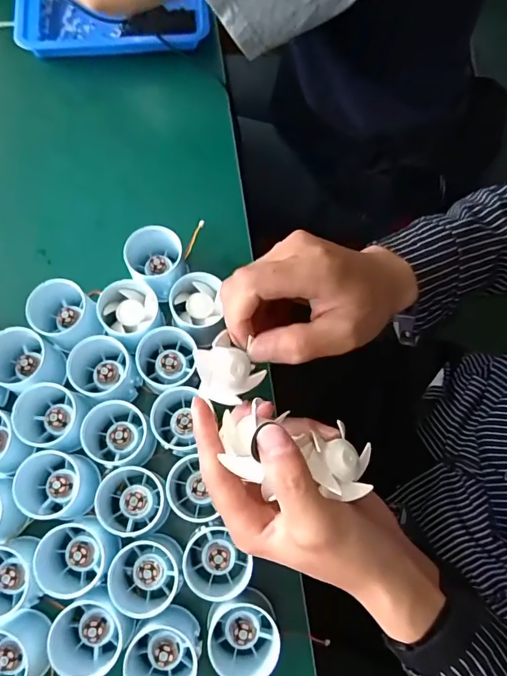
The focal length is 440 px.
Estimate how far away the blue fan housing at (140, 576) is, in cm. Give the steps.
Opposite edges: (142, 539), (142, 619)
Real size ~ 6.3 cm
Apparent size = 619 - 539 = 80 px
Depth = focal length * real size / apparent size = 440 * 6.3 / 80 = 34.6 cm
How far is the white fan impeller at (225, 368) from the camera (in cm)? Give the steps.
Opposite edges: (193, 352), (241, 401)
Real size ~ 4.3 cm
Apparent size = sqrt((241 - 193)**2 + (401 - 352)**2) = 69 px
Depth = focal length * real size / apparent size = 440 * 4.3 / 69 = 27.4 cm
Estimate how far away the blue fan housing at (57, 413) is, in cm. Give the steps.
Opposite edges: (13, 405), (81, 426)
Real size ~ 6.1 cm
Apparent size = sqrt((81 - 13)**2 + (426 - 405)**2) = 71 px
Depth = focal length * real size / apparent size = 440 * 6.1 / 71 = 37.8 cm
